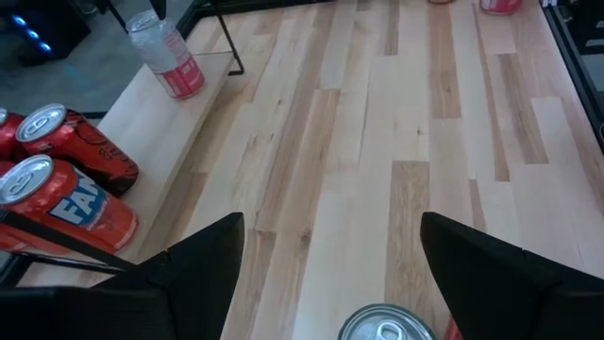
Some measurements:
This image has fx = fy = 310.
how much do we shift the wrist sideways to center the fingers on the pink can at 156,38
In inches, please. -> Laterally, the pink can at 156,38 lies away from the gripper tips by 8 inches to the left.
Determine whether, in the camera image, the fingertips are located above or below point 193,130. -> In the camera image, the fingertips are below point 193,130.
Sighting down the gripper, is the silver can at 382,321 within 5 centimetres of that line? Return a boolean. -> False
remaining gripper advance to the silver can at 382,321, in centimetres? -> Counting only the direction the gripper points, the silver can at 382,321 is ahead of the jaw tips by 5 centimetres.
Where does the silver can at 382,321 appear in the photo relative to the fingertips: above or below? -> In the photo, the silver can at 382,321 is below the fingertips.
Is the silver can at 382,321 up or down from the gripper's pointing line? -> In the end effector's frame, the vertical direction toward the silver can at 382,321 is down.
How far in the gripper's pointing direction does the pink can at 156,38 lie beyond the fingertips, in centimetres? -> Measured along the approach axis, the fingertips are short of the pink can at 156,38 by 36 centimetres.
